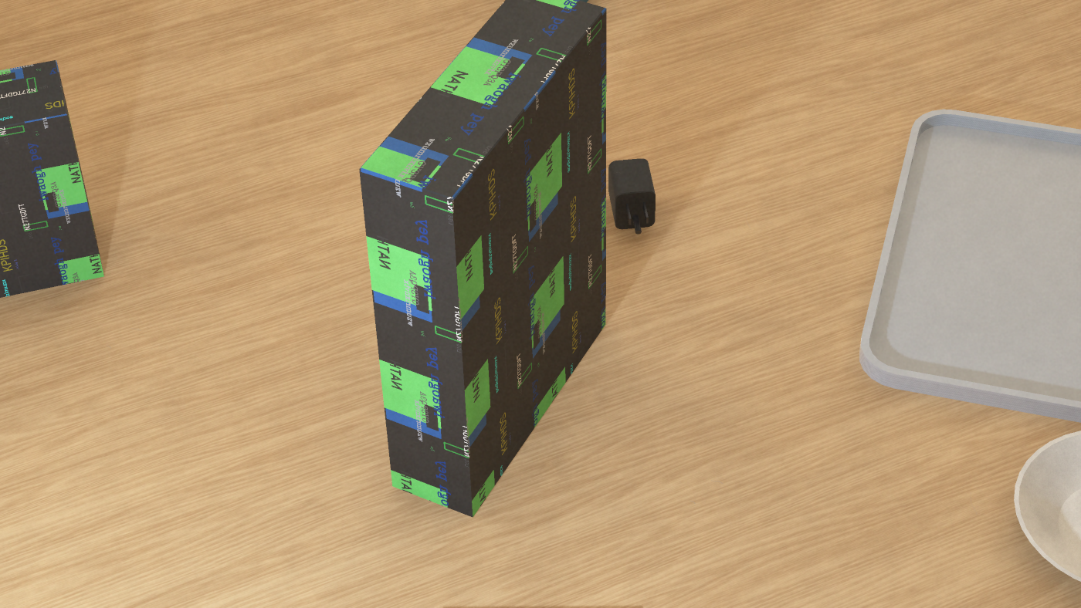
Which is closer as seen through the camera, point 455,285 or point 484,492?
point 455,285

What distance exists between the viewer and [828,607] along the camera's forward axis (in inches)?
53.13

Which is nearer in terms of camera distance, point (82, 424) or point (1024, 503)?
point (1024, 503)

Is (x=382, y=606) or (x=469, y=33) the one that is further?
(x=469, y=33)

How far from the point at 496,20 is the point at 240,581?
395 millimetres

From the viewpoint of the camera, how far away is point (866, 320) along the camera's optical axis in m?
1.512

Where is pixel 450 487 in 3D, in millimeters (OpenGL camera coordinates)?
(-59, -120, -1397)

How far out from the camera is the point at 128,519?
1413 millimetres

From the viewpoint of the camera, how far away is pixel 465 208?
1233 mm

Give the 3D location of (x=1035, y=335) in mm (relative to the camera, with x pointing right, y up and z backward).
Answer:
(351, -22, -1514)

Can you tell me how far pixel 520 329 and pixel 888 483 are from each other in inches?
10.59

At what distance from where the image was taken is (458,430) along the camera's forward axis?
1.352 m

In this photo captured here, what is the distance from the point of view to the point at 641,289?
155.9cm

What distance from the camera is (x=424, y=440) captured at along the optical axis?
1376 millimetres

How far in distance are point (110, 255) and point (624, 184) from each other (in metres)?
0.388

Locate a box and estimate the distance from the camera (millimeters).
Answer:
(489, 246), 1285 millimeters

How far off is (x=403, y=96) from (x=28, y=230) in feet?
1.122

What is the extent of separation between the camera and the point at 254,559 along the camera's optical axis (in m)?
1.386
